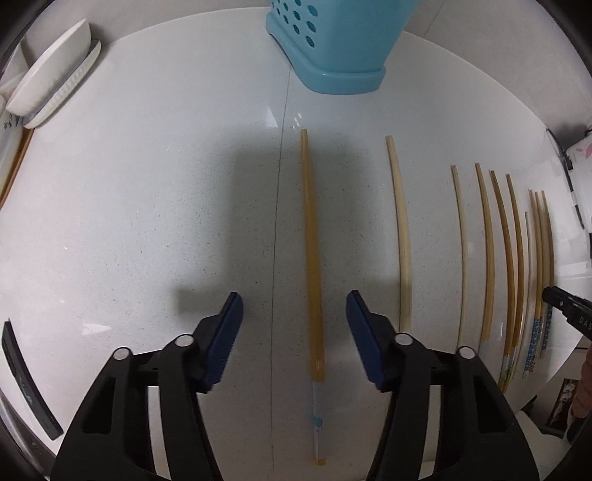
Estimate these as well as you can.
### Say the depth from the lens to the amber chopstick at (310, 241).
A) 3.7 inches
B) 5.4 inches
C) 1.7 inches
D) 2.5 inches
B)

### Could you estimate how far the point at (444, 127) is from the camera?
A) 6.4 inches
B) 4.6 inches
A)

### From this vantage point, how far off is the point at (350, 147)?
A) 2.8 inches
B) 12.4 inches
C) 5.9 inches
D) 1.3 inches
C)

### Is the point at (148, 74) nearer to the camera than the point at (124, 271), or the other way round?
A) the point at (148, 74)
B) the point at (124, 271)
B)

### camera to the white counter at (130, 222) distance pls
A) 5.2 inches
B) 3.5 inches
A)

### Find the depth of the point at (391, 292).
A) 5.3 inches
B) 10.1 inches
A)

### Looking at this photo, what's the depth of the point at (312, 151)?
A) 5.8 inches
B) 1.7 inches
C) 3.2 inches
A)

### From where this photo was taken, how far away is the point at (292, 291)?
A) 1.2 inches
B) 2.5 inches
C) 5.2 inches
C)

